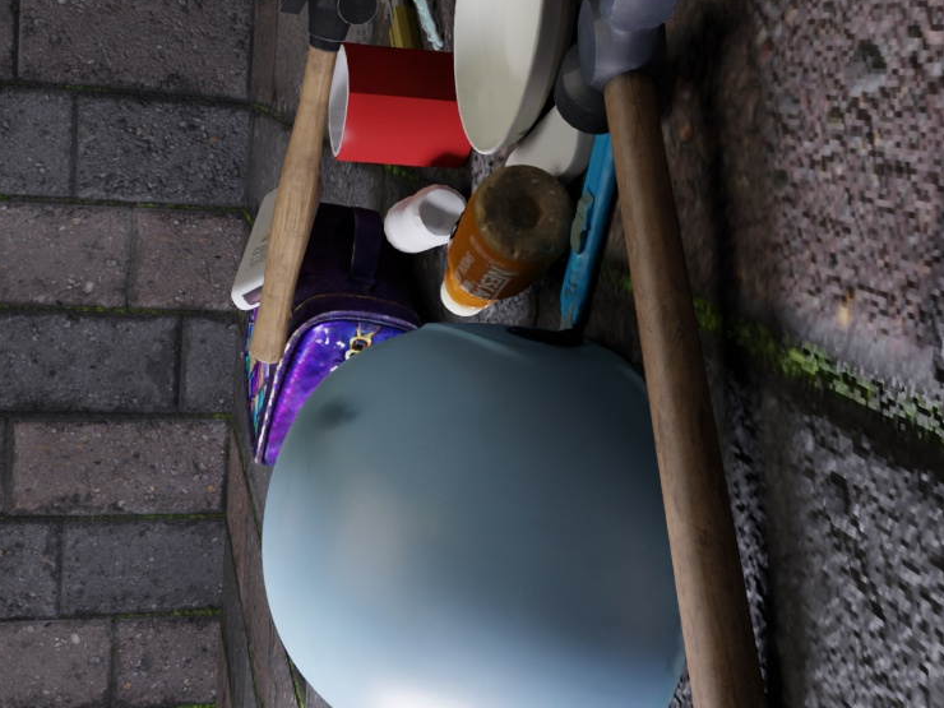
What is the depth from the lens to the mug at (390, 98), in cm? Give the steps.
Edge pixels: (330, 146), (471, 146)
Actual size across the view: about 10.7 cm
Apparent size = 471 - 330 = 141 px
Focal length: about 1170 px
Distance from the camera = focal length * actual size / apparent size = 1170 * 10.7 / 141 = 88.8 cm
